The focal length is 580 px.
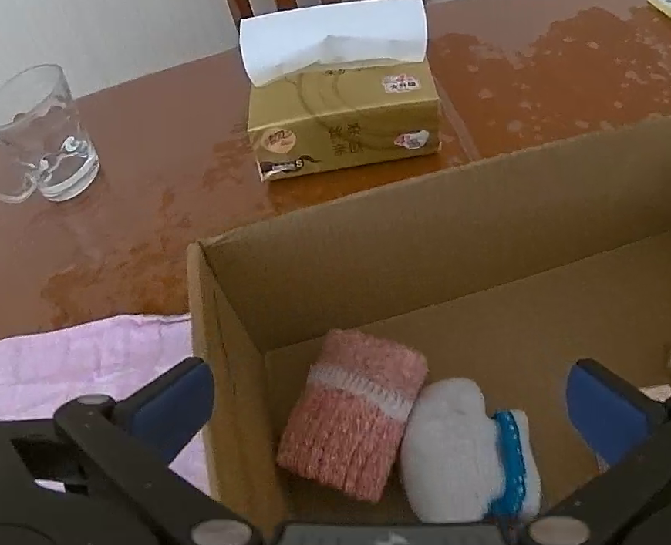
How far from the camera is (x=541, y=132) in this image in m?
0.409

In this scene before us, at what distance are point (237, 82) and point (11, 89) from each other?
0.210 m

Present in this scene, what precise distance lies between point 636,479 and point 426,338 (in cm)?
25.7

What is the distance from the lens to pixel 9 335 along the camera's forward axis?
38.2 centimetres

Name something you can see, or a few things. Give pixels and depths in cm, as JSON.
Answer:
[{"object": "white sock", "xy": [460, 449], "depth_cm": 24.8}, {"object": "pink sock", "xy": [353, 422], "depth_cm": 26.0}, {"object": "tissue box", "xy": [344, 132], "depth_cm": 38.5}]

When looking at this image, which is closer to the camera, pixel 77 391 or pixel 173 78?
pixel 77 391

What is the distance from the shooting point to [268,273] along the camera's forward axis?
0.277m

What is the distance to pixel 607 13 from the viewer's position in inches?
19.48

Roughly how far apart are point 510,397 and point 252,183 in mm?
246

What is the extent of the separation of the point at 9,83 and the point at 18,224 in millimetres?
122

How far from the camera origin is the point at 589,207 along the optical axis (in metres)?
0.291

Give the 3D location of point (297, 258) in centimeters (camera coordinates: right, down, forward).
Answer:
(-1.8, -0.6, 27.3)

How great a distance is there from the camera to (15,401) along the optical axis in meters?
0.341

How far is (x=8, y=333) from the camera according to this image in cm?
38.3

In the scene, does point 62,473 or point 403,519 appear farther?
point 403,519

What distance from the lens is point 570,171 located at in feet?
0.870

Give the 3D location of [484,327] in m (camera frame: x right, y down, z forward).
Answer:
(0.085, 0.032, 0.321)
